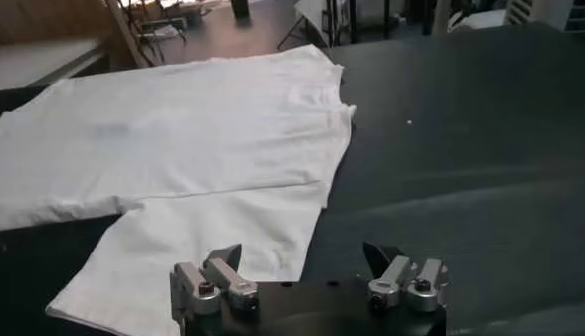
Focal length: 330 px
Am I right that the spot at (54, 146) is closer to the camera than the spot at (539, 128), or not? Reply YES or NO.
NO
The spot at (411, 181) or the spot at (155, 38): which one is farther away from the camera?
spot at (155, 38)
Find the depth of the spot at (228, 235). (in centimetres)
28.6
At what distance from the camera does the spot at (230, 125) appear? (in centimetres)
44.9
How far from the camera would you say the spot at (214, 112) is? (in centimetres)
48.7
